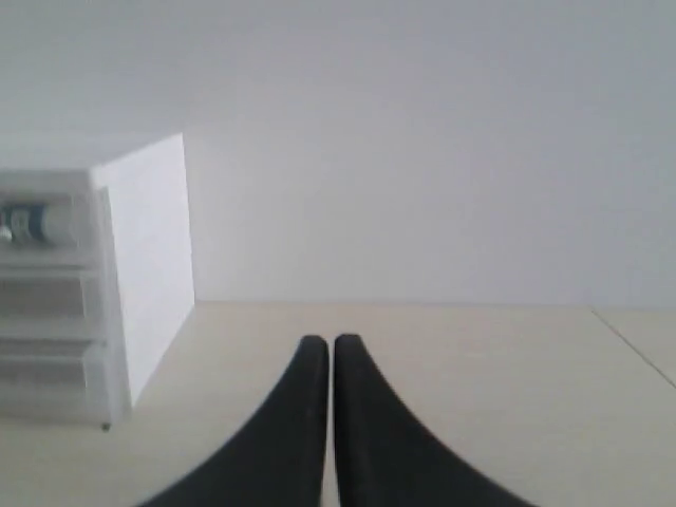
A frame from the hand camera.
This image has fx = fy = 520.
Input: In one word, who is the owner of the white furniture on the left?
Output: Unknown; the photo does not show who owns it.
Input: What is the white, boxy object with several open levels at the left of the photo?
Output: It is a shelf unit.
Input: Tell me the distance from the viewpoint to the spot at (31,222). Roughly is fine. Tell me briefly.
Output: 43 cm or so.
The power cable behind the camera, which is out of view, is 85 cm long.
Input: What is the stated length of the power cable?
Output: 85 cm.
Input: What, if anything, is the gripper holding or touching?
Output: The gripper does not appear to be holding or touching anything.
